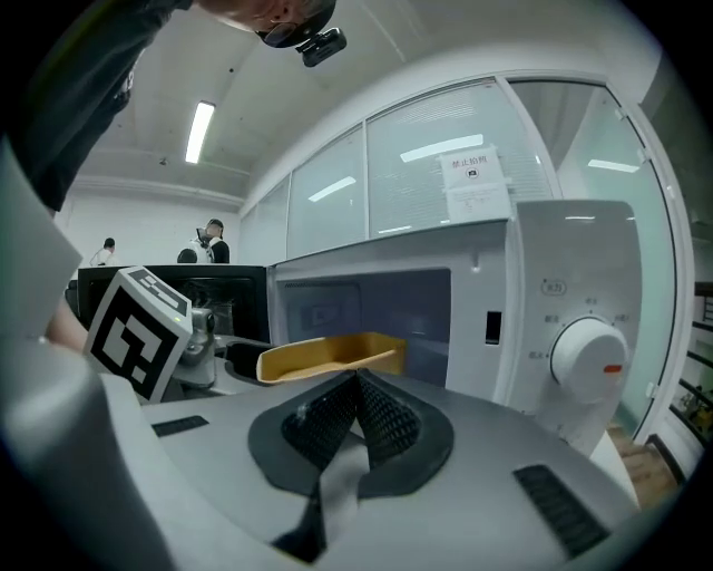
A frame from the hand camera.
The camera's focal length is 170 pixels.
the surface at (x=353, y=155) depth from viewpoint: 118.5 cm
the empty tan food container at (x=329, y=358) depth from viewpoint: 23.8 cm
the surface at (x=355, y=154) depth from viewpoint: 117.3 cm
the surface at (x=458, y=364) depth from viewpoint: 11.5 cm
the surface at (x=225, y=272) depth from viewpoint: 23.5 cm
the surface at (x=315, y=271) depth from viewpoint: 21.0 cm
